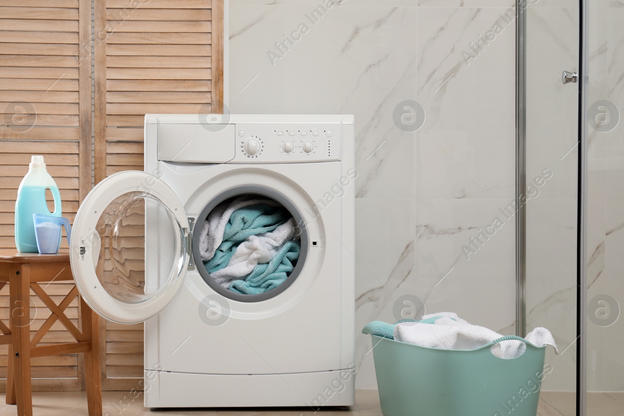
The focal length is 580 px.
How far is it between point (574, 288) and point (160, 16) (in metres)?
1.70

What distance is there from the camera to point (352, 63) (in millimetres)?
2222

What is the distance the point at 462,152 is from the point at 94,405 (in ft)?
5.11

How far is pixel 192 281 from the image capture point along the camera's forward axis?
1848 mm

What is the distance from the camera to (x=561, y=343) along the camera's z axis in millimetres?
1799

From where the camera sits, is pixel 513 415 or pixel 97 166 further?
pixel 97 166

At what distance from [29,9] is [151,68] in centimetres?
48

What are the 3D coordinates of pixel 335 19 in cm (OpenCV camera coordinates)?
(9, -72, 222)

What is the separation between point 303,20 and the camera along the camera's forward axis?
222 centimetres

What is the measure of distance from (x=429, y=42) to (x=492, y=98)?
1.05 feet

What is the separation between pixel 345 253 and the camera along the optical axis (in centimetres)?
189

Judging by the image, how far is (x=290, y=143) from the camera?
1.88 metres

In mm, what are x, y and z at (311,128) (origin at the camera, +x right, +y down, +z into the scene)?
(-2, -260, 1898)

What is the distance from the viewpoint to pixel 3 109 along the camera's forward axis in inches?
83.5

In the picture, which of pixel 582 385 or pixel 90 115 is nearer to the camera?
pixel 582 385

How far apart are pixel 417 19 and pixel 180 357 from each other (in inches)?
58.9

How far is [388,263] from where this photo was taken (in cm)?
221

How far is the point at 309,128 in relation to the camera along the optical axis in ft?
6.22

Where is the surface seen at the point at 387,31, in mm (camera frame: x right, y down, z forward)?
(285, -669, 2221)

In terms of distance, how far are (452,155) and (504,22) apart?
543 mm
